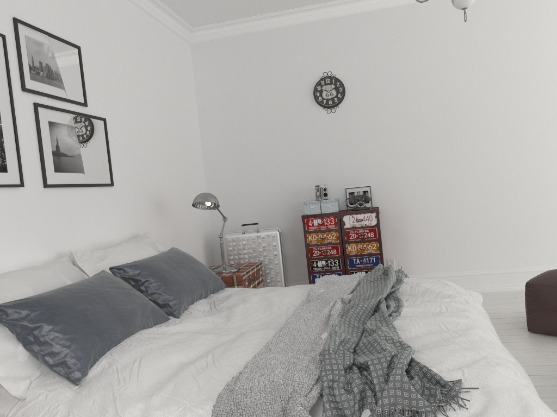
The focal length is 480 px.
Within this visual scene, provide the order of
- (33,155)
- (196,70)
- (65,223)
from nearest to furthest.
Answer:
1. (33,155)
2. (65,223)
3. (196,70)

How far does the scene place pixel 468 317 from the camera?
7.46ft

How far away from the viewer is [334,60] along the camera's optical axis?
4.92 m

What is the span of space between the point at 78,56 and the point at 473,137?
11.7 feet

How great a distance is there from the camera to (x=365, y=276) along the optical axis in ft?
10.4

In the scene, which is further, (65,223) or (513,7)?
(513,7)

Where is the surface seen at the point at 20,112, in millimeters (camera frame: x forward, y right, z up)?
(2635, -1407, 527)

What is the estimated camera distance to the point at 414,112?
15.7 ft

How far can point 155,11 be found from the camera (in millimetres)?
4395

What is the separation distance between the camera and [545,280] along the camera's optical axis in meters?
3.36

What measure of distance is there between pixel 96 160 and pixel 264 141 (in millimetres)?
2179

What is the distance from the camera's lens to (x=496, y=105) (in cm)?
463

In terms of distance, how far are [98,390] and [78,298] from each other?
49cm

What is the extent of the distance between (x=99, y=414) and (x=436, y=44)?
438 cm

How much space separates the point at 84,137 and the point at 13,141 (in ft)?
2.12

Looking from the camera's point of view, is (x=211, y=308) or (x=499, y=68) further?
(x=499, y=68)

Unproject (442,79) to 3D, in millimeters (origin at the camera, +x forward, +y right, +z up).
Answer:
(4714, 1603, 1263)

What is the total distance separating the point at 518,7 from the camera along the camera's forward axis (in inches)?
179

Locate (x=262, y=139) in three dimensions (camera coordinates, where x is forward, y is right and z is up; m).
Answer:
(5.12, -0.16, 0.73)

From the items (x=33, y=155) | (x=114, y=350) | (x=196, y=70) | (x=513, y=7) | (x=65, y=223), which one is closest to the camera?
(x=114, y=350)

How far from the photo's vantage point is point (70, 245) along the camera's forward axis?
2941 millimetres

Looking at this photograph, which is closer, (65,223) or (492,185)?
(65,223)

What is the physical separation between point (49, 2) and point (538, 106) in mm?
4187
